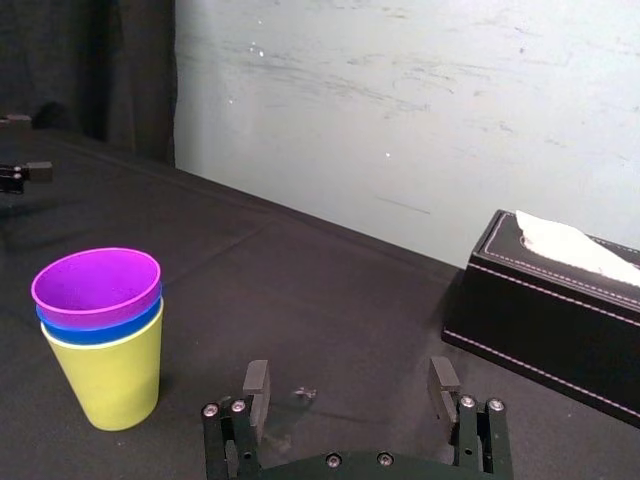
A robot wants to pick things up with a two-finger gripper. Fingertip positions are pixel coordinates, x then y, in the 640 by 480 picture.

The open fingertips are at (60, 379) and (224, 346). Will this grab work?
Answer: No

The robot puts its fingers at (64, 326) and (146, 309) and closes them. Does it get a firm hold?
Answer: No

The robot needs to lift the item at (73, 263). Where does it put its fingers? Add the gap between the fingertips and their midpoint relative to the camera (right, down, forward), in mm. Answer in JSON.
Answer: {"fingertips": [[19, 337], [180, 301]], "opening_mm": 84, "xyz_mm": [-128, 42, 231]}

